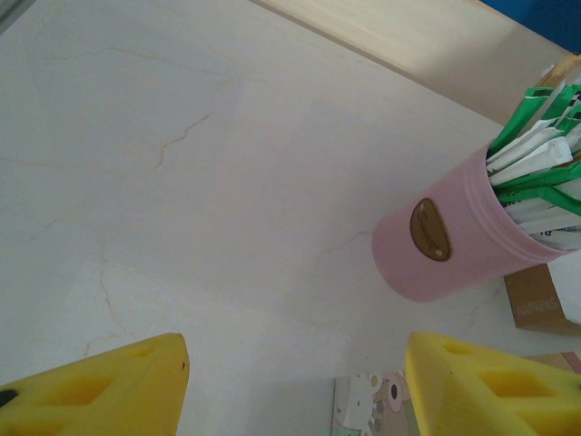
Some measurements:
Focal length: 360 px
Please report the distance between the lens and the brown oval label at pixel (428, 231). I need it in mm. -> It's about 308 millimeters away.
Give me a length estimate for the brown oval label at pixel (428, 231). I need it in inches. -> 2.1 inches.
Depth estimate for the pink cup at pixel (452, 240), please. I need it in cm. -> Somewhere near 28.9 centimeters.
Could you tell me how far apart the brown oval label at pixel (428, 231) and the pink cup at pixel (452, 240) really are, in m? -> 0.023 meters
